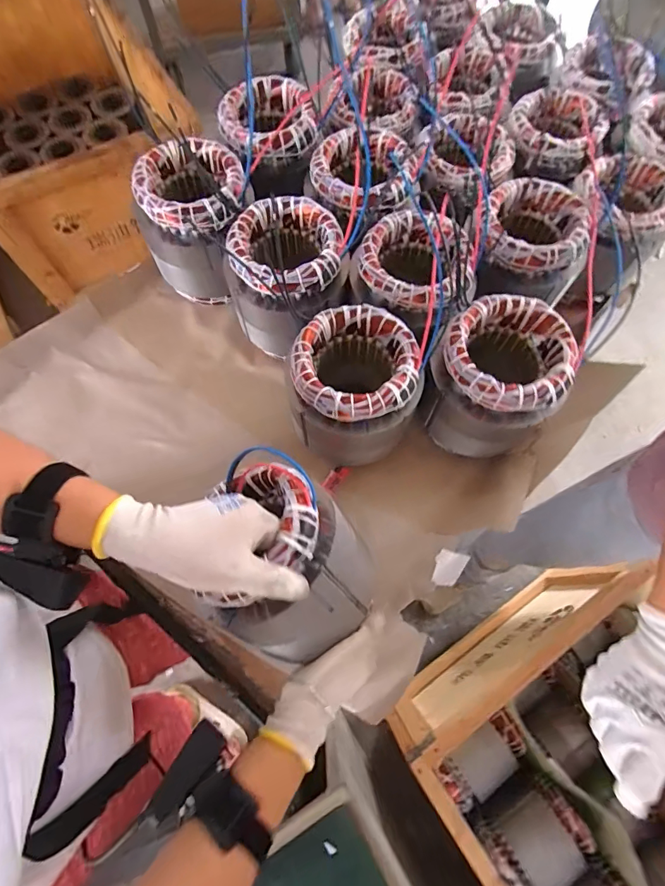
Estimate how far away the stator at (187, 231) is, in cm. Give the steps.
Edges: (193, 136), (193, 302)
Real size ≈ 23.2 cm
Size in pixels = 302 - 136 = 166 px
Focal length ≈ 430 px
Depth = focal length × real size / size in pixels = 430 × 23.2 / 166 = 60.1 cm
